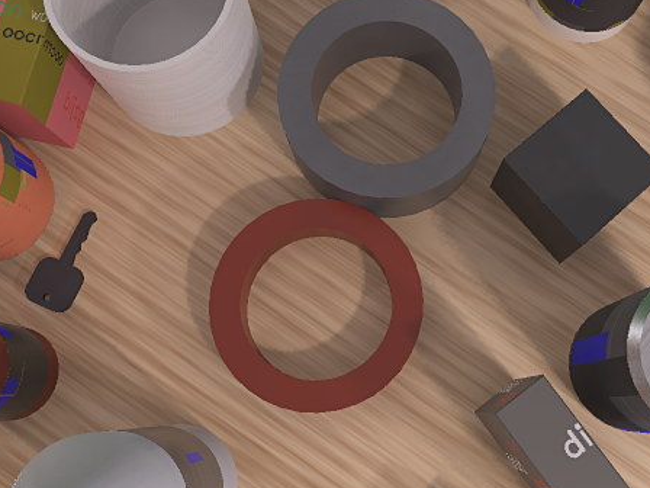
Looking at this photo, what's the depth of the mug near (160, 6) (cm)? Answer in a sentence.
Measured from the camera, the mug near (160, 6) is 50.4 centimetres away.
Depth check: which is nearer the camera, the box near (565, 466) or the point at (229, 378)? Answer in a sentence.
In the depth comparison of the box near (565, 466) and the point at (229, 378), the closer one is the box near (565, 466).
At what distance from the camera does the point at (592, 60) appear (cm)? Answer in a sentence.
Looking through the camera, the point at (592, 60) is about 48.7 centimetres away.
How far is the point at (388, 230) from me, looking through this camera (cm)? Answer in a sentence.
Judging by eye, the point at (388, 230) is 45.3 centimetres from the camera.
How far are the mug near (160, 6) and the point at (270, 323) from each other (cm)? Answer in a sentence.
Going straight from the mug near (160, 6) to the point at (270, 323) covers 18.8 centimetres.
How much distance separates the camera from the point at (572, 109) (cm)? Answer in a sentence.
The camera's distance to the point at (572, 109) comes out to 42.4 centimetres.
Could you estimate how far the point at (479, 333) is from the camera (cm)? Answer in a sentence.
The point at (479, 333) lies at roughly 46.4 centimetres from the camera.
